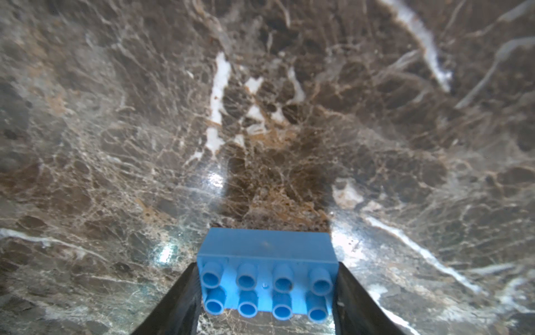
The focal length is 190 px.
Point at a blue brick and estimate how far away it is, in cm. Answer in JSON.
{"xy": [272, 271], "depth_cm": 8.2}
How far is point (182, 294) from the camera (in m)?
0.073
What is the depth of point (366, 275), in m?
0.106
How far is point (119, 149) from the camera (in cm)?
9.1
